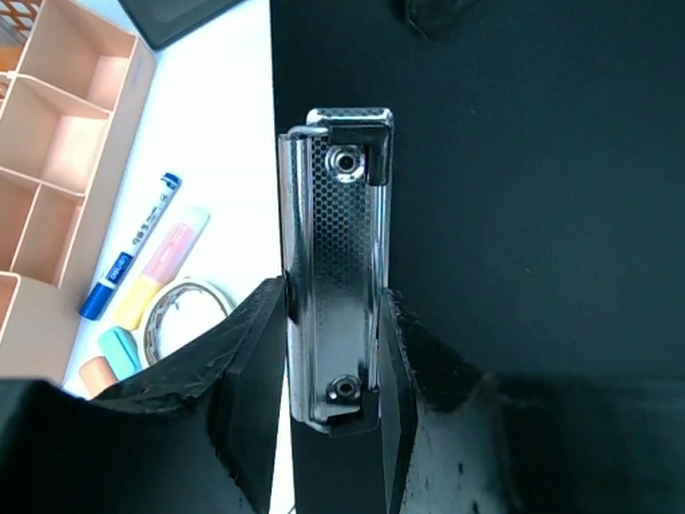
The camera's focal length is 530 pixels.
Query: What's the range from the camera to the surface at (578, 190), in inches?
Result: 5.8 in
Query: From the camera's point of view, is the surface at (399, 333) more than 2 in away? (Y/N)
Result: Y
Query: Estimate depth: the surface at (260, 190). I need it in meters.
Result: 0.475 m
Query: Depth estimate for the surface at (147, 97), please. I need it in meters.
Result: 0.509 m
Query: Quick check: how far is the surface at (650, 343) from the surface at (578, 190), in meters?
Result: 0.059 m
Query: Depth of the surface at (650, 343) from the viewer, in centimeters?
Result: 16.5 cm
